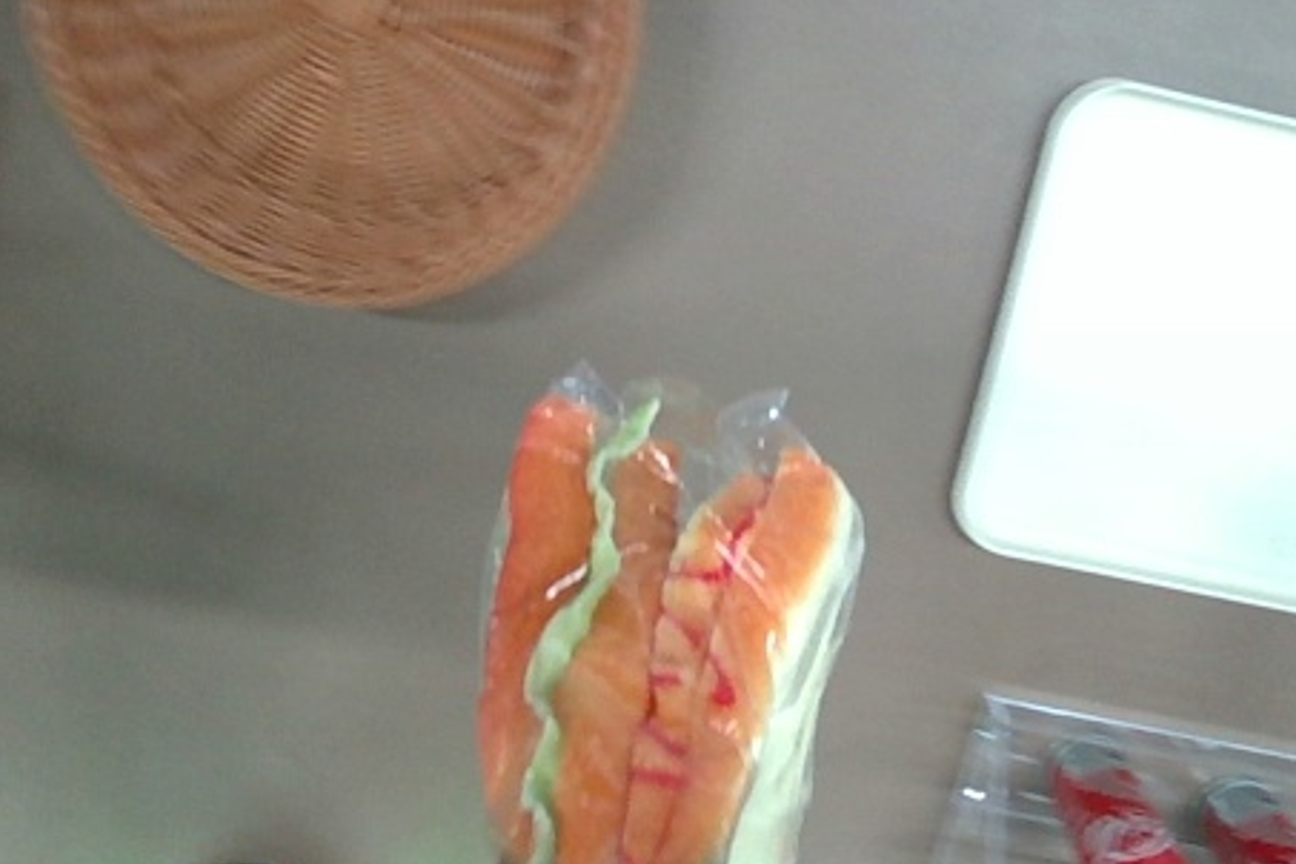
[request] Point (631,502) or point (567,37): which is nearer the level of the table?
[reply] Of point (631,502) and point (567,37), point (567,37) is lower.
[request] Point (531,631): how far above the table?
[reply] Measured up from the table, point (531,631) is at 46.3 cm.
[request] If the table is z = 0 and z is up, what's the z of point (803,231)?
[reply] Measured up from the table, point (803,231) is at 0.0 cm.
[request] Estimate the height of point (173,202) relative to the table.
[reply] Measured up from the table, point (173,202) is at 4.2 cm.
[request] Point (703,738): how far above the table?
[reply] Measured up from the table, point (703,738) is at 47.6 cm.
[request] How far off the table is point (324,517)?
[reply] Relative to the table, the height of point (324,517) is 0.0 cm.
